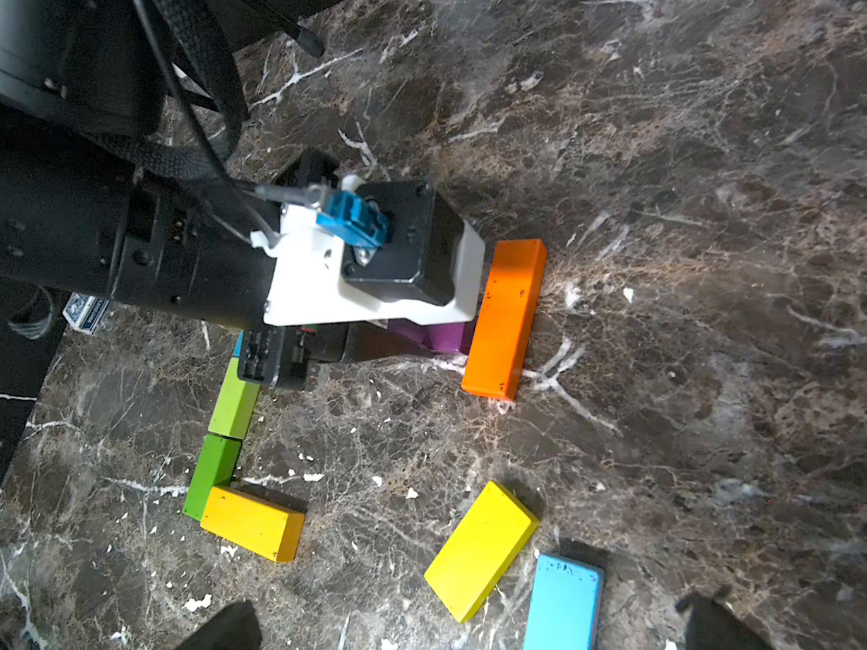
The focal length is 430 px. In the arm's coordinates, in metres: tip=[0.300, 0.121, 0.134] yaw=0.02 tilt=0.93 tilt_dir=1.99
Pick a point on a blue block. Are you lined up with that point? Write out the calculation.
Blue block: at (558, 647)
Spot straight below the gripper: (580, 592)
Error right in the image ≈ -0.012 m
Error up in the image ≈ -0.021 m
Image right, in the arm's axes = (cos(yaw), sin(yaw)) = (cos(0.02), sin(0.02)) = (1.000, 0.020)
Image up, in the arm's axes = (-sin(yaw), cos(yaw)) = (-0.020, 1.000)
Move = error right · image right + error up · image up = -0.012 · (1.000, 0.020) + (-0.021) · (-0.020, 1.000) = (-0.012, -0.021) m
Goal = tip + move = (0.300, 0.121) + (-0.012, -0.021) = (0.288, 0.100) m
Distance to move = √((-0.012)² + (-0.021)²) = 0.024 m
Lined up (within 0.02 m)? 0.024 ≥ 0.02, so no
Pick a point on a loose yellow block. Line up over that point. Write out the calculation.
Loose yellow block: at (478, 551)
Spot straight below the gripper: (580, 592)
Error right in the image ≈ -0.050 m
Error up in the image ≈ 0.016 m
Image right, in the arm's axes = (cos(yaw), sin(yaw)) = (cos(0.02), sin(0.02)) = (1.000, 0.020)
Image up, in the arm's axes = (-sin(yaw), cos(yaw)) = (-0.020, 1.000)
Move = error right · image right + error up · image up = -0.050 · (1.000, 0.020) + 0.016 · (-0.020, 1.000) = (-0.050, 0.015) m
Goal = tip + move = (0.300, 0.121) + (-0.050, 0.015) = (0.250, 0.136) m
Distance to move = √((-0.050)² + 0.015²) = 0.052 m
Lined up already (within 0.02 m)? 0.052 ≥ 0.02, so no
